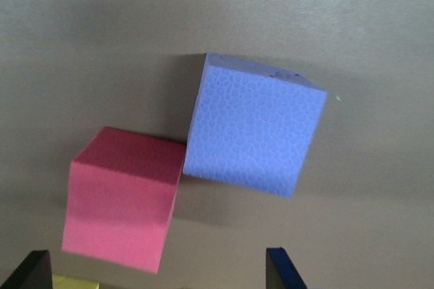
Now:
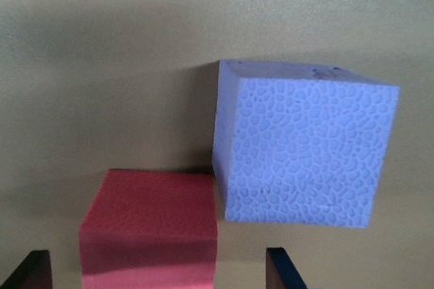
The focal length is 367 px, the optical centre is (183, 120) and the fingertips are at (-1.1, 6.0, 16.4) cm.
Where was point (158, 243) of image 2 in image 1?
[129, 182]
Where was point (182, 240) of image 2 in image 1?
[148, 183]
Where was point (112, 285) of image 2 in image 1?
[90, 210]
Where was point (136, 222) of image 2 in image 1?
[116, 164]
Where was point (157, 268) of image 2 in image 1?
[125, 202]
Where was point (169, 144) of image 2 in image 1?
[155, 115]
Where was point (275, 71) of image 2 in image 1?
[242, 66]
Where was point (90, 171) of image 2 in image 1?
[88, 125]
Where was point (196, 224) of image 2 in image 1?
[162, 174]
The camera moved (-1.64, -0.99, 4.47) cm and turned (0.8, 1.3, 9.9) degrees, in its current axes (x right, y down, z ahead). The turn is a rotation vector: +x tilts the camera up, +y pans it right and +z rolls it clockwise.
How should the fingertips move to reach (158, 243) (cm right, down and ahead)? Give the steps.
Same point in image 1: (129, 182)
Lens distortion: small
Without the rotation = (129, 182) rotated by (-0.8, -1.3, -9.9) degrees = (132, 197)
Disparity in y = 197 - 243 = -46 px
Pixels from centre = 197 - 120 = 77 px
Depth = (focal length * move down - pixels from centre * move ahead) / disparity = (367 * (-0.99) - 77 * 4.47) / (-46) = (-363.33 - 344.19) / (-46) = -707.52 / (-46) = 15.4 cm
Right of the camera = (x - centre x) * depth / focal length = (158 - 183) * 15.4 / 367 = -1.0 cm
Down from the camera = (y - centre y) * depth / focal length = (243 - 120) * 15.4 / 367 = 5.2 cm
Offset = (right, down, depth) - fingertips = (-1.0, 5.2, 15.4) - (-1.1, 6.0, 16.4) = (0.1, -0.8, -1.0) cm
Between the fingers? yes
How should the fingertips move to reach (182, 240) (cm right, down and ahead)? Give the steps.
Same point in image 1: (148, 183)
Lens distortion: small
Without the rotation = (148, 183) rotated by (-0.8, -1.3, -9.9) degrees = (151, 194)
Disparity in y = 194 - 240 = -46 px
Pixels from centre = 194 - 120 = 74 px
Depth = (focal length * move down - pixels from centre * move ahead) / disparity = (367 * (-0.99) - 74 * 4.47) / (-46) = (-363.33 - 330.78) / (-46) = -694.11 / (-46) = 15.1 cm
Right of the camera = (x - centre x) * depth / focal length = (182 - 183) * 15.1 / 367 = 0.0 cm
Down from the camera = (y - centre y) * depth / focal length = (240 - 120) * 15.1 / 367 = 4.9 cm
Offset = (right, down, depth) - fingertips = (0.0, 4.9, 15.1) - (-1.1, 6.0, 16.4) = (1.1, -1.1, -1.3) cm
Between the fingers? maybe
